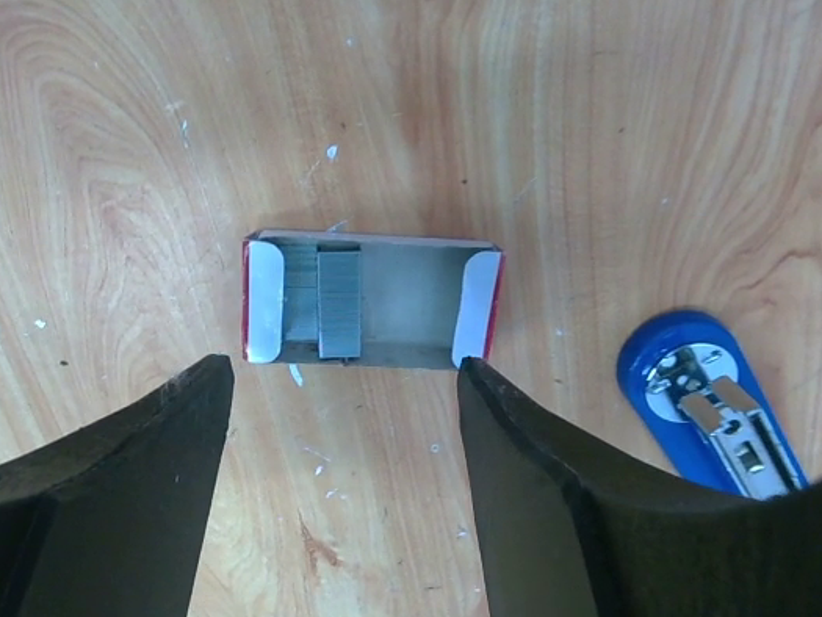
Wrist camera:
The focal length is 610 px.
Input: What is the remaining forward travel for the fingers to reach the cardboard box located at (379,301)?
Output: About 0.032 m.
Input: lateral offset of the cardboard box from the end effector's fingertips.
Output: Right: 0.009 m.
